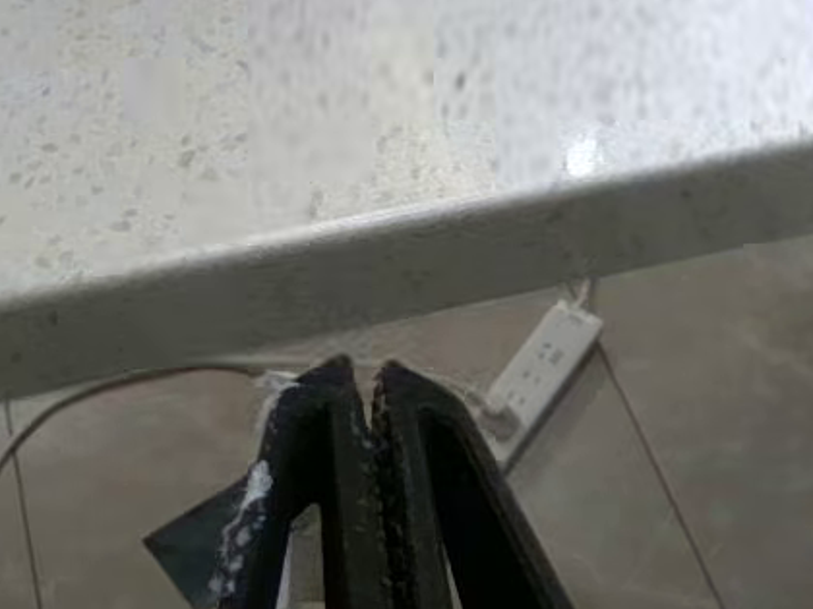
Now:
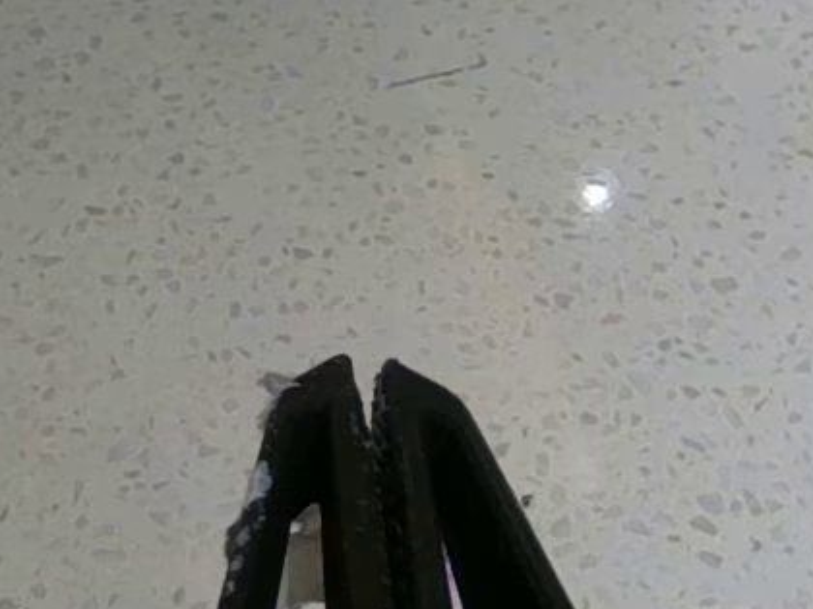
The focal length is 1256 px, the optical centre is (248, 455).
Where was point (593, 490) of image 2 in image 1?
[513, 75]
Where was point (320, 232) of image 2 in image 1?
out of view
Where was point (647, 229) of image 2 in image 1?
out of view
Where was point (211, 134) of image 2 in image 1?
out of view
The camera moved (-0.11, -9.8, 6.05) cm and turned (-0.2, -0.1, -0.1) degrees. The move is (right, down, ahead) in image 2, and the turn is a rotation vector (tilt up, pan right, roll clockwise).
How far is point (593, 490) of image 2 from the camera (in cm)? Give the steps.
In image 1: (513, 75)
Lens distortion: small
With the camera's turn undone = (513, 75) rotated by (0.2, 0.1, 0.1) degrees = (516, 71)
Parallax in y = 71 − 490 = -419 px
Pixels from centre = 71 − 455 = -384 px
Depth = (focal length × move down − pixels from centre × move ahead) / parallax = (1256 × (-9.8) − (-384) × 6.05) / (-419) = (-12308.8 − (-2323.2)) / (-419) = -9985.6 / (-419) = 23.8 cm
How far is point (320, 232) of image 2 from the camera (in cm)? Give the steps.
In image 1: out of view, so can't triangulate
Depth ≈ 26.8 cm
